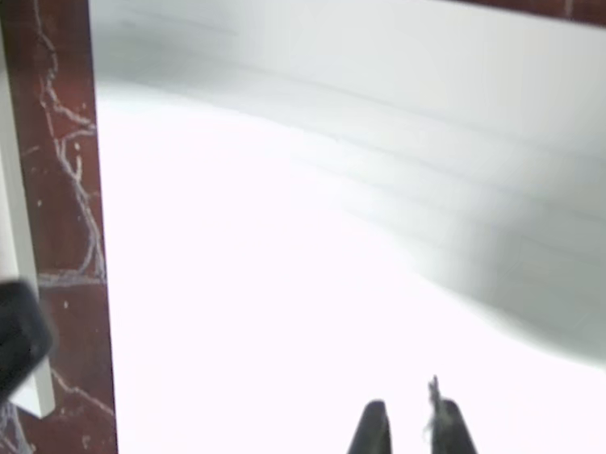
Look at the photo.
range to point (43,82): 6.7 inches.
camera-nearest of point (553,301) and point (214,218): Point (553,301).
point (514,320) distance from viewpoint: 4.6 inches.
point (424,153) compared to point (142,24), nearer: Point (424,153).
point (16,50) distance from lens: 6.7 inches.
